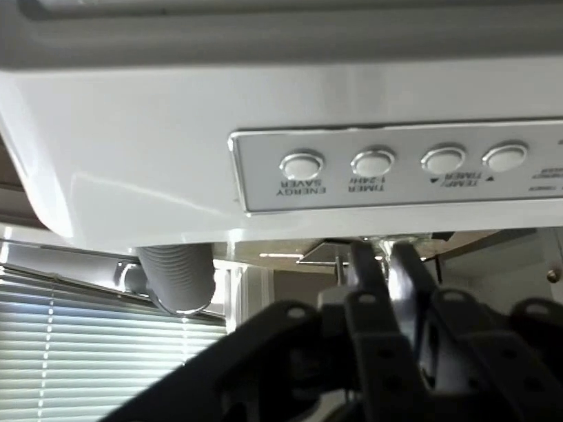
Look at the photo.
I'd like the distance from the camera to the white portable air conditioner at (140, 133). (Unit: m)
About 0.168m.
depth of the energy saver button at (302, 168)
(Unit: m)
About 0.182m.
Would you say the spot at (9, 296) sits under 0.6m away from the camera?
No.
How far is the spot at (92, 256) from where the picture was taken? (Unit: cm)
About 117.7cm.
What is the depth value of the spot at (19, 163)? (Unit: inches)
About 7.3in.
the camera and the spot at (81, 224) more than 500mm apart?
No.
